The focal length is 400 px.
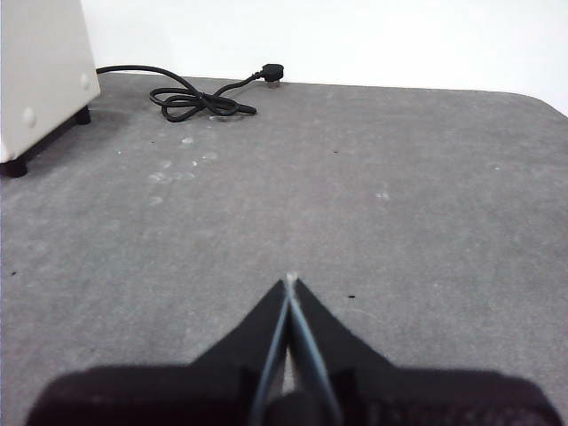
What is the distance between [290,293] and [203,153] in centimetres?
37.6

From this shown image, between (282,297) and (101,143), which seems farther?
(101,143)

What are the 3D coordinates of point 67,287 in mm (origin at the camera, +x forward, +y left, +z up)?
(283, 157, -53)

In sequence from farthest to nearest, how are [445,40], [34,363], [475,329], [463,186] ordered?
[445,40]
[463,186]
[475,329]
[34,363]

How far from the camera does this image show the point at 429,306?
0.284 metres

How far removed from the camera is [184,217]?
0.359 metres

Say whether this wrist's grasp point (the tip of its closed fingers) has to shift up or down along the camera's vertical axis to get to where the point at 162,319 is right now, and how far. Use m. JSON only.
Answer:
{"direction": "down", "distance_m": 0.045}

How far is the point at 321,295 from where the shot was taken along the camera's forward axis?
28.7 centimetres

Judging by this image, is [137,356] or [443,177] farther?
[443,177]

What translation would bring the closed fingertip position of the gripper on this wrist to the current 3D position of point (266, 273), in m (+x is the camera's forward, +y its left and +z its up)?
(0.170, 0.018, -0.021)

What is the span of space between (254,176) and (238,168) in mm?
25

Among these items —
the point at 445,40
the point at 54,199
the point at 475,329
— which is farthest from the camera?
the point at 445,40

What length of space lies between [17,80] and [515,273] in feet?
1.519

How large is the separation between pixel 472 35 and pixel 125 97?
22.08 inches

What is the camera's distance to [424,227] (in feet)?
1.187

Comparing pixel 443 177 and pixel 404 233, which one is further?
pixel 443 177

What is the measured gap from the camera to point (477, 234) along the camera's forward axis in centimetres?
35.6

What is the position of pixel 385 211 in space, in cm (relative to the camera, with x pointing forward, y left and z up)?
(38.2, -9.0, 0.0)

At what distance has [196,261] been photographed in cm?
31.2

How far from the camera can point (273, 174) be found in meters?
0.434

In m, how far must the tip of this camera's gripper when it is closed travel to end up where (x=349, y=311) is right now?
0.154

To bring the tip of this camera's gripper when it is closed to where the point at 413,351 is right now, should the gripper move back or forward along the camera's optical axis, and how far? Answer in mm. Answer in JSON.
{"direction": "forward", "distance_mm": 118}

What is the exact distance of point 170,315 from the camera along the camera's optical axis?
10.49 inches

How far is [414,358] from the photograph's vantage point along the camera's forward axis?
24.8 cm

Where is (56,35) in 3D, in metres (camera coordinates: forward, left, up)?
(0.420, 0.246, 0.184)

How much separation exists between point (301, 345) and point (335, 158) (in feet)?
1.268

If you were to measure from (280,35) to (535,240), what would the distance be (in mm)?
508
